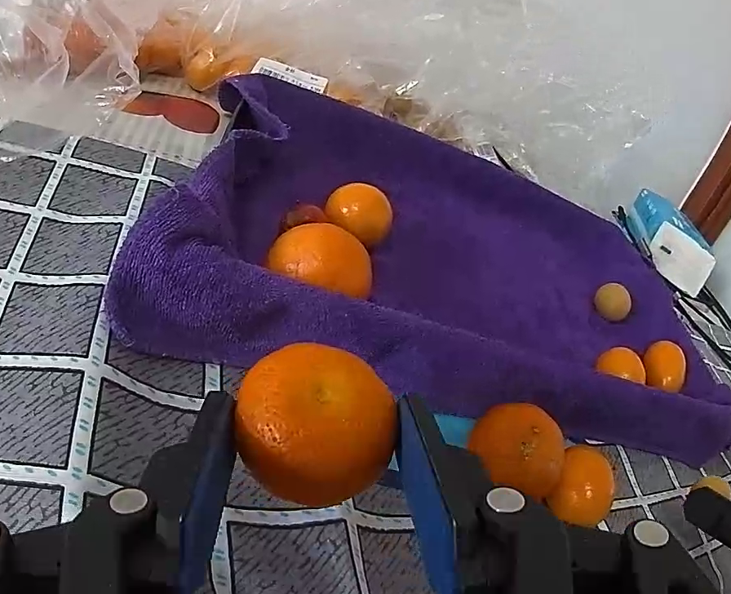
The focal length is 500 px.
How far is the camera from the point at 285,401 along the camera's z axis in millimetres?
105

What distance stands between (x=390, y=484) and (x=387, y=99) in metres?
0.328

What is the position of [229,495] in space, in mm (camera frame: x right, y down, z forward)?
(-39, 60, 138)

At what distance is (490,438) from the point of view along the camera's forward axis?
0.567 ft

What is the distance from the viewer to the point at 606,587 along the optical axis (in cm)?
6.7

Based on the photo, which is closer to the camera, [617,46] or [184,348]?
[184,348]

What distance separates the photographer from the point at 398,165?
34.0cm

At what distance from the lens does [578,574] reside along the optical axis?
0.222ft

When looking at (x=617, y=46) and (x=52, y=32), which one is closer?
(x=52, y=32)

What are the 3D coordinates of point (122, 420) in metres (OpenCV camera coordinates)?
(-0.072, 0.038, 0.135)

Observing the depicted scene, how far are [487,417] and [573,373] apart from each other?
0.051 m

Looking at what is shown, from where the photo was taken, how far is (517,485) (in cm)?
16.6

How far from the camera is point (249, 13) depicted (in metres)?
0.342

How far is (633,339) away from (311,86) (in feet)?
0.982

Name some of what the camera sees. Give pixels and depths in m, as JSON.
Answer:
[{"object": "purple towel", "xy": [487, 267], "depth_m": 0.306}]

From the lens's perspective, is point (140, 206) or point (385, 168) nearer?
point (140, 206)

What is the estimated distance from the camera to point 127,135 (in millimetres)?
260

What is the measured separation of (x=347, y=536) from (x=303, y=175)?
21.0 cm
